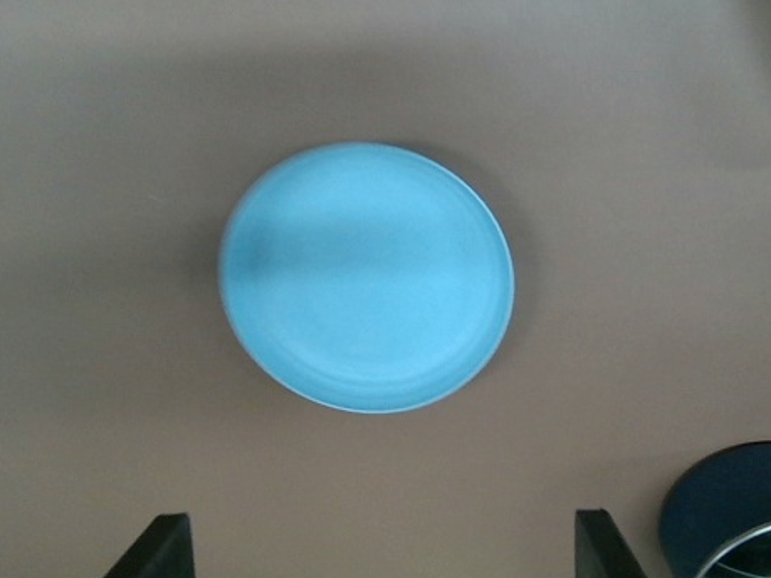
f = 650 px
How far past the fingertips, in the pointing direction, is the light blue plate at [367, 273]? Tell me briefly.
Roughly 30.8 cm.
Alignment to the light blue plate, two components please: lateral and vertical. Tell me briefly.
It needs 3.1 cm to the left and 3.2 cm up.
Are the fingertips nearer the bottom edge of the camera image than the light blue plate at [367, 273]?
Yes.
